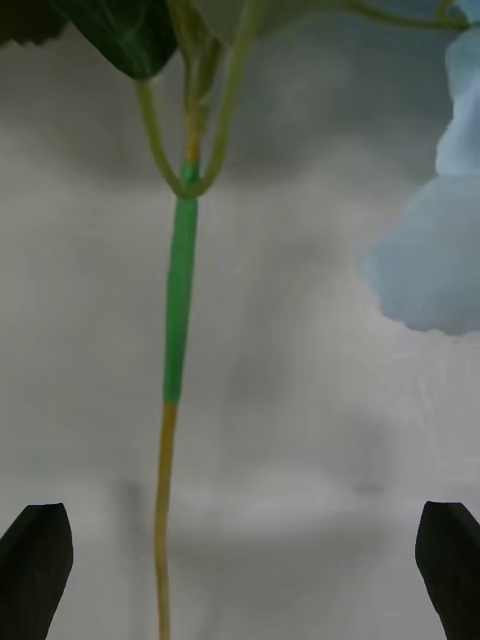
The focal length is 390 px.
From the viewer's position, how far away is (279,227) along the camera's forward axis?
101mm

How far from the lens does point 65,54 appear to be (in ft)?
0.315

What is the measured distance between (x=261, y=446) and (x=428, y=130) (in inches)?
3.70

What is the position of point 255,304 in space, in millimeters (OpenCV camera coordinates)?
(6, -5, 106)

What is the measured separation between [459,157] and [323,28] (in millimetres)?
45

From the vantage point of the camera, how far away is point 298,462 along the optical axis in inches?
4.55

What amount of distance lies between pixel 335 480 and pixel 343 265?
0.208 ft

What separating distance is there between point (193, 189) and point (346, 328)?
0.055 m

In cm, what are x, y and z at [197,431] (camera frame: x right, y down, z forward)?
(-1.1, 3.2, 11.6)

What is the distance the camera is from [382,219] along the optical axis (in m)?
0.099

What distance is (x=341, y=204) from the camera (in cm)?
9.9

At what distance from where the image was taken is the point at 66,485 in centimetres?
12.3

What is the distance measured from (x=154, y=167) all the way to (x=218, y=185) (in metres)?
0.017

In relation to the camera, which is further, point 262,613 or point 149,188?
point 262,613

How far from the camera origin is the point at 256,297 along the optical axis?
10.6 centimetres

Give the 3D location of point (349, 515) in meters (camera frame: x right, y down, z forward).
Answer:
(0.035, 0.059, 0.118)

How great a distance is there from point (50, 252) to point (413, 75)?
0.333 feet

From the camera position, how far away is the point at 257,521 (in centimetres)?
12.1

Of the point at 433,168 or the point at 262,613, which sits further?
the point at 262,613

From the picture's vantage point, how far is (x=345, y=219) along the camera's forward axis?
10.0 centimetres
